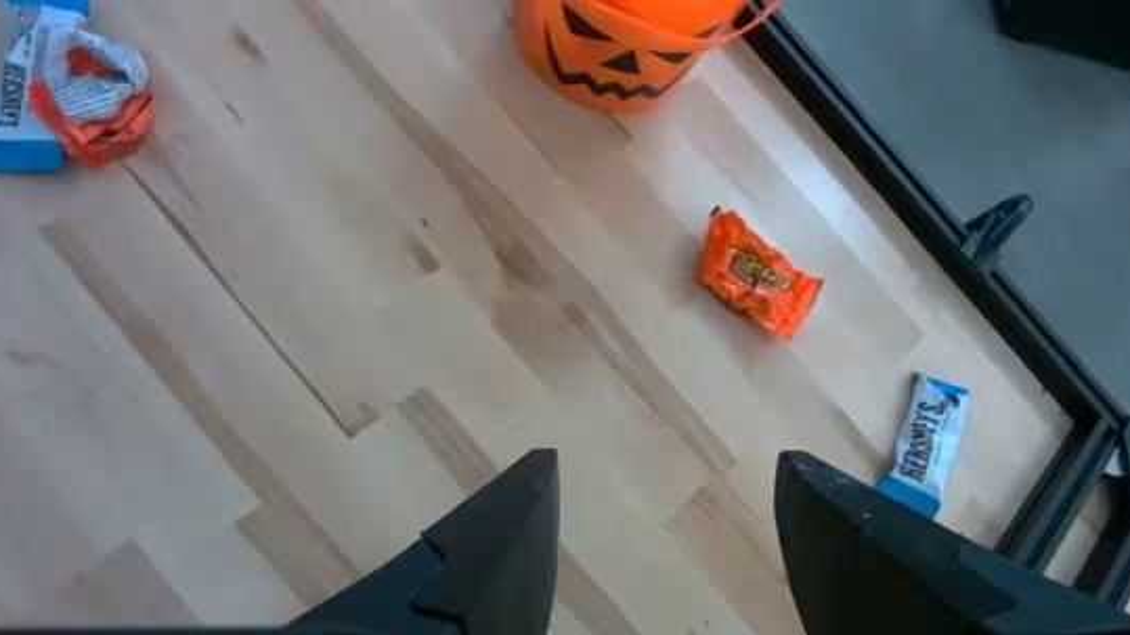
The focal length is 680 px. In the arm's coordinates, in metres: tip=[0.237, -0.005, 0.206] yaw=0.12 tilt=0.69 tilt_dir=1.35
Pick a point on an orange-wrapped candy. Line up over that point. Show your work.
Orange-wrapped candy: at (747, 273)
Spot straight below the gripper: (512, 542)
Offset right in the picture ~ 0.125 m
Offset up in the picture ~ 0.150 m
Picture right, in the arm's axes = (cos(yaw), sin(yaw)) = (cos(0.12), sin(0.12)) = (0.993, 0.120)
Picture up, in the arm's axes = (-sin(yaw), cos(yaw)) = (-0.120, 0.993)
Move = offset right * picture right + offset up * picture up = 0.125 * (0.993, 0.120) + 0.150 * (-0.120, 0.993) = (0.106, 0.164) m
New position = tip + move = (0.237, -0.005) + (0.106, 0.164) = (0.343, 0.159) m
Distance to move = sqrt(0.106**2 + 0.164**2) = 0.195 m
Lined up before moving (within 0.02 m)? 0.195 >= 0.02, so no
